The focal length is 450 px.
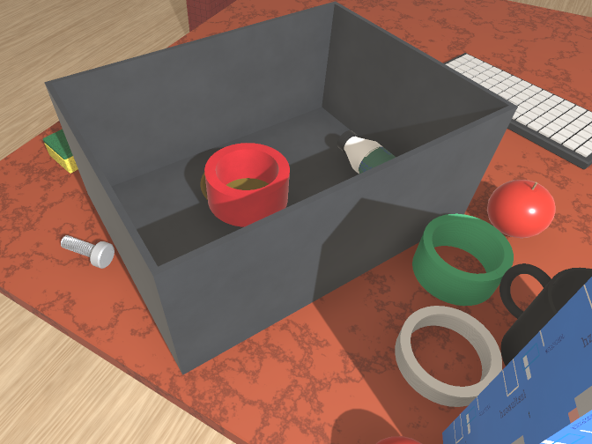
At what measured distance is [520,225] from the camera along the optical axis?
553 millimetres

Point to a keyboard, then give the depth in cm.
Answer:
[546, 114], 74.9 cm

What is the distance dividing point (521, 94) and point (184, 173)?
57.0cm

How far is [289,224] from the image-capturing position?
1.229ft

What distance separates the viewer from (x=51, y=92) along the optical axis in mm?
457

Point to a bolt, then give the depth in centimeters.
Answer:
[97, 253], 49.7 centimeters

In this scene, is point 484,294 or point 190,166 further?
point 190,166

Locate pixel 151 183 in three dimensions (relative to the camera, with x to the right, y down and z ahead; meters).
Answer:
(-0.200, -0.053, 0.613)

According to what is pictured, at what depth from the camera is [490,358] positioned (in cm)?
45.5

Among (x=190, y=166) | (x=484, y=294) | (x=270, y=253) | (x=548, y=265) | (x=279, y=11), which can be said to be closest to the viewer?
(x=270, y=253)

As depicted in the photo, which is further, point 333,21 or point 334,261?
point 333,21

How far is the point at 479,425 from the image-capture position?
0.35 m

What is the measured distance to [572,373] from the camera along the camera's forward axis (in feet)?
0.81

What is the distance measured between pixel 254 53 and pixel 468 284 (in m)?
0.39

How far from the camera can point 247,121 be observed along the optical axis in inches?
26.67

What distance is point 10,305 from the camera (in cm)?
119.4

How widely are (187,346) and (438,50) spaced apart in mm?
771

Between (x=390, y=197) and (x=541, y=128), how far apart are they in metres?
0.41

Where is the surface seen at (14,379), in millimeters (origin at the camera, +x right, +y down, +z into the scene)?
(-694, 388, 1062)
